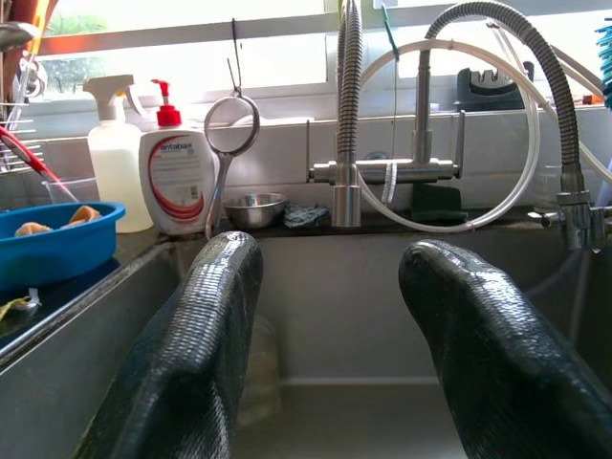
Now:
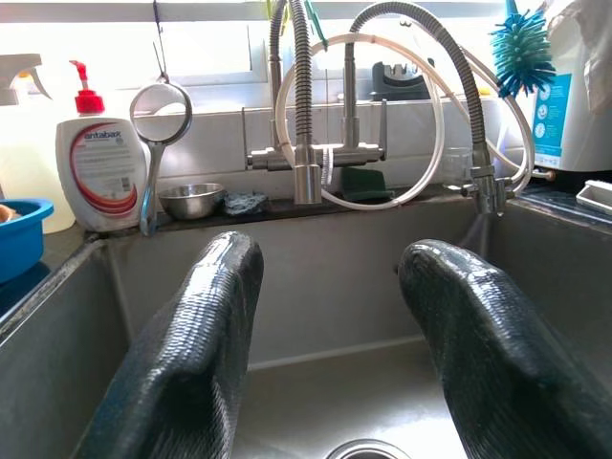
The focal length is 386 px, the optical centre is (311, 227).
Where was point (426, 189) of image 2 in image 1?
[509, 213]
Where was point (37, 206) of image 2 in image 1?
[113, 208]
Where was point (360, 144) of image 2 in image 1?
[431, 160]
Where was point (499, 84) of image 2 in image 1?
[606, 92]
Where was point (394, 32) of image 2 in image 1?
[476, 36]
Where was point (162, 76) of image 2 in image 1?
[235, 91]
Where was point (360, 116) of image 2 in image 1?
[436, 128]
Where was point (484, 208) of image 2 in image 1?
[572, 243]
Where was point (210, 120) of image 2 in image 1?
[280, 131]
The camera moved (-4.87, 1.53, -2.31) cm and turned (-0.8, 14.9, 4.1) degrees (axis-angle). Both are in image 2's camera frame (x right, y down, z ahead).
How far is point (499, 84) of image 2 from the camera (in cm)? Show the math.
In image 1: (606, 92)
Lens distortion: small
Corrected for the turn = (606, 92) rotated by (0.8, -14.9, -4.1) degrees = (463, 90)
Shift in x = 463 - 499 = -36 px
Pixels from centre = 463 - 311 = 152 px
Depth = (focal length * move right - pixels from centre * move ahead) / shift = (386 * (-4.87) - 152 * (-2.31)) / (-36) = (-1879.82 - (-351.12)) / (-36) = -1528.7 / (-36) = 42.5 cm
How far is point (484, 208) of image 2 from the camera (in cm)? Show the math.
In image 1: (572, 243)
Lens distortion: small
Corrected for the turn = (572, 243) rotated by (0.8, -14.9, -4.1) degrees = (445, 223)
Shift in x = 445 - 484 = -39 px
Pixels from centre = 445 - 311 = 134 px
Depth = (focal length * move right - pixels from centre * move ahead) / shift = (386 * (-4.87) - 134 * (-2.31)) / (-39) = (-1879.82 - (-309.54)) / (-39) = -1570.28 / (-39) = 40.3 cm
